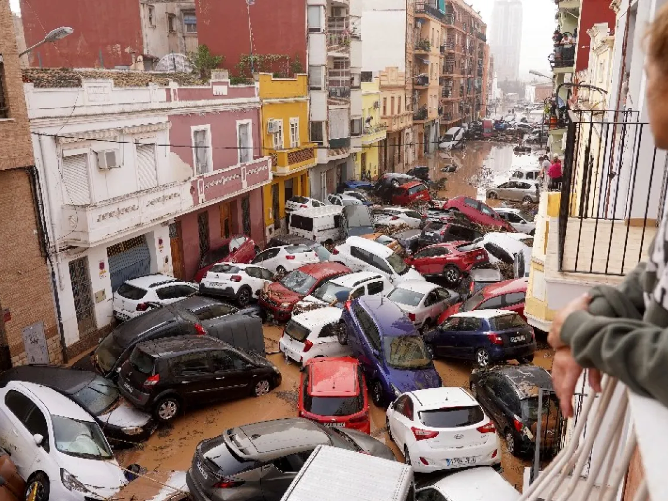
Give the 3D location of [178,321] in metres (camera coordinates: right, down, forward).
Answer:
(-3.60, 1.64, 13.39)

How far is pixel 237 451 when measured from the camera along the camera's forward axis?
309 inches

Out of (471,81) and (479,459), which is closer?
(479,459)

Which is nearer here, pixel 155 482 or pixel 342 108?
pixel 155 482

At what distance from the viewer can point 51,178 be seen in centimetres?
1498

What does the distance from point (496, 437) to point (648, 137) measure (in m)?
5.72

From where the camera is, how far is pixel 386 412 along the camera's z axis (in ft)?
39.5

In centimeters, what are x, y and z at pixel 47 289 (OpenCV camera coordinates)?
(-723, 98, 1465)

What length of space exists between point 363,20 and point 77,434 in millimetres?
45072

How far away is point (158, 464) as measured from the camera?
10480 millimetres

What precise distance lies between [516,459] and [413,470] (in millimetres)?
2086

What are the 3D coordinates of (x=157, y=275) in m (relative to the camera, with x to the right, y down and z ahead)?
(-5.41, 0.77, 17.75)

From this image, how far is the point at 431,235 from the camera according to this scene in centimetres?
2363

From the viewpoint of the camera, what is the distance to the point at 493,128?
77772mm

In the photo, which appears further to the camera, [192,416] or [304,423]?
[192,416]

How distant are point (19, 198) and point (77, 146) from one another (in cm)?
249

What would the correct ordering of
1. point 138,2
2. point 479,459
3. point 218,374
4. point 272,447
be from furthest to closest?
point 138,2 > point 218,374 > point 479,459 > point 272,447

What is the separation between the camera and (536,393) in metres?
10.6

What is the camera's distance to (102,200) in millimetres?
16792

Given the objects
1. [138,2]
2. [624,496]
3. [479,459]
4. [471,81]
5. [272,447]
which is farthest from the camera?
[471,81]

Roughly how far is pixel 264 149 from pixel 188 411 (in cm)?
1629

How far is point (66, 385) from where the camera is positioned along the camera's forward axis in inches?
427

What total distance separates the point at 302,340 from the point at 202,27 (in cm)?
2114
